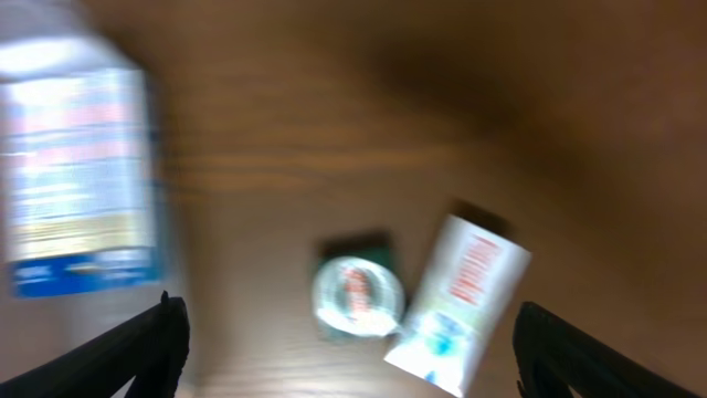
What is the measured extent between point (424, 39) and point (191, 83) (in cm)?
20.3

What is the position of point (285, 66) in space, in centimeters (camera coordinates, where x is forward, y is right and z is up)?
(30.5, -5.5, 11.1)

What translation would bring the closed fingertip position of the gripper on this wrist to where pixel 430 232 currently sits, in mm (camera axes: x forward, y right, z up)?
(198, 66, 6)

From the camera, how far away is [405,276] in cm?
29.2

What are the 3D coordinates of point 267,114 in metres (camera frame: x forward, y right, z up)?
(0.304, -0.070, 0.070)

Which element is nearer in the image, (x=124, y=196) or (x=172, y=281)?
(x=124, y=196)

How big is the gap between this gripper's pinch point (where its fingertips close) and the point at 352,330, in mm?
184

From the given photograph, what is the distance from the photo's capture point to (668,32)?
293 mm

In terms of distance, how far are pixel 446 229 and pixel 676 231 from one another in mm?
183

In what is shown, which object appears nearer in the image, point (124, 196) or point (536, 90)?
point (124, 196)

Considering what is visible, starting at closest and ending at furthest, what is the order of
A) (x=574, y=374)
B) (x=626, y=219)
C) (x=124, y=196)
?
(x=574, y=374) → (x=124, y=196) → (x=626, y=219)

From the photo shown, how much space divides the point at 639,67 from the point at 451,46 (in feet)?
0.507

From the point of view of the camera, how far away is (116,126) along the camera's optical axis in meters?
0.268

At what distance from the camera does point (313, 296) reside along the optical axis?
0.295 metres

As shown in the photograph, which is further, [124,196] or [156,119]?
[156,119]

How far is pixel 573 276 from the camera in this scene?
287 millimetres

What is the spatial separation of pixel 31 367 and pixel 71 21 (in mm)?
301

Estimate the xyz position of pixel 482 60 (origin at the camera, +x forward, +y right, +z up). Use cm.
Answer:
(29.8, 11.0, 11.5)

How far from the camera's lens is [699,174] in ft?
0.939

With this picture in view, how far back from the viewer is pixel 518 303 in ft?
0.944

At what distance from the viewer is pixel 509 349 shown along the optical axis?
286 mm

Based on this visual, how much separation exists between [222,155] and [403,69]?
16.9 centimetres

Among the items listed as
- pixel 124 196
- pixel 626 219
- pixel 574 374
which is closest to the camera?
pixel 574 374

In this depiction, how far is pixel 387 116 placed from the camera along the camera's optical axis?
29.9 centimetres

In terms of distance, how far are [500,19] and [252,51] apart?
0.697ft

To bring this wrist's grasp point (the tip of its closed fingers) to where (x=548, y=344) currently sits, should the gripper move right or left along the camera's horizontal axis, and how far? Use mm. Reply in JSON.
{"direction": "right", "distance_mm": 44}

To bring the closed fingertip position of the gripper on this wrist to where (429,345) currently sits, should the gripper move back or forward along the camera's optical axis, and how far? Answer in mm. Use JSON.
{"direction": "forward", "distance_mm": 179}
